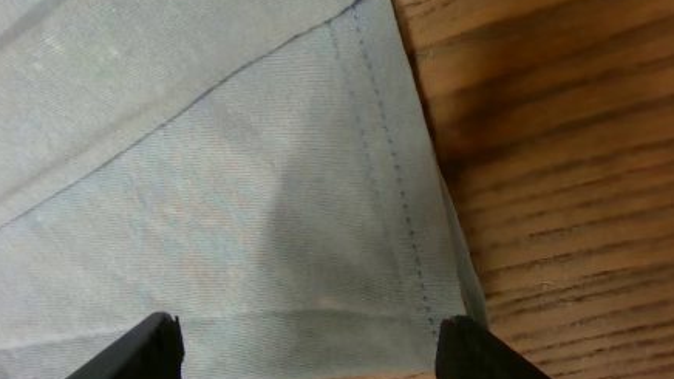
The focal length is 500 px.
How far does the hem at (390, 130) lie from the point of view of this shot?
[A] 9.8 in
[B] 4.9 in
[B]
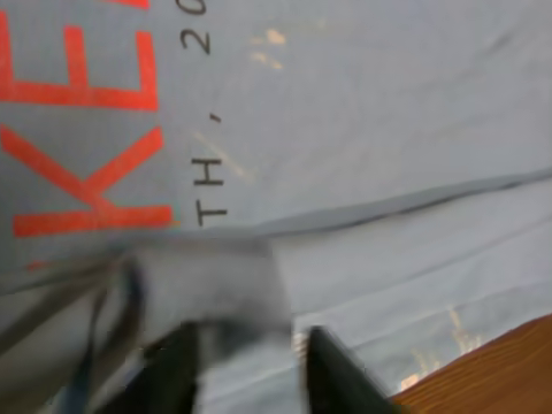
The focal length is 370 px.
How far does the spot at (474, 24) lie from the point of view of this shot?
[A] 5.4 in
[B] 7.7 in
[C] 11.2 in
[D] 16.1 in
[C]
